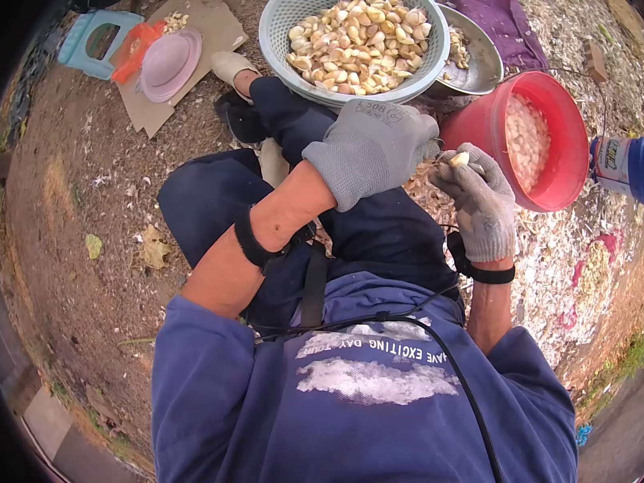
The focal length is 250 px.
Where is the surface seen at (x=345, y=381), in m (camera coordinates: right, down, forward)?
(0.017, 0.118, 0.185)

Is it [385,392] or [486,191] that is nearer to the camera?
[385,392]

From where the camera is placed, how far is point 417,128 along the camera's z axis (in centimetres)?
19.2

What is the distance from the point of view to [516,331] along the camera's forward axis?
265 millimetres

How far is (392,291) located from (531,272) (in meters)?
0.881

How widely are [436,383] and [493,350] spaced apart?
0.187 meters

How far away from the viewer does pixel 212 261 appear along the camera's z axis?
24.0 centimetres

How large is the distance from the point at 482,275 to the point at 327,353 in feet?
0.751

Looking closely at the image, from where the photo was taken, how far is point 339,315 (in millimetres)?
364

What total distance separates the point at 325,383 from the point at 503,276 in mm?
264

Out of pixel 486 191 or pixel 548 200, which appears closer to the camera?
pixel 486 191

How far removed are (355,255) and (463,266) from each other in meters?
0.172

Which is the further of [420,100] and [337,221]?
[420,100]

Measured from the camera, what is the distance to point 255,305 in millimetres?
354

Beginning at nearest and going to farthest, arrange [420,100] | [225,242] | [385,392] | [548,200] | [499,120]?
[385,392] < [225,242] < [499,120] < [548,200] < [420,100]

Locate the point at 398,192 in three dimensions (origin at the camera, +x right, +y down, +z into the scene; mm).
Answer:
(129, -84, 404)

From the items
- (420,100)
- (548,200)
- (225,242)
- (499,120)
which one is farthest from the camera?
(420,100)

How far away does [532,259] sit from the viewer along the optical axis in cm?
74.3

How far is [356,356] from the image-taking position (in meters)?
0.216

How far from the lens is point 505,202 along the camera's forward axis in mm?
240

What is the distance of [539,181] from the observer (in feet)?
1.453

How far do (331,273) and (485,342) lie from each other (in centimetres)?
27.5

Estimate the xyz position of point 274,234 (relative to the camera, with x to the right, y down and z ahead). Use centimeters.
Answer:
(-4.5, -0.7, 23.0)
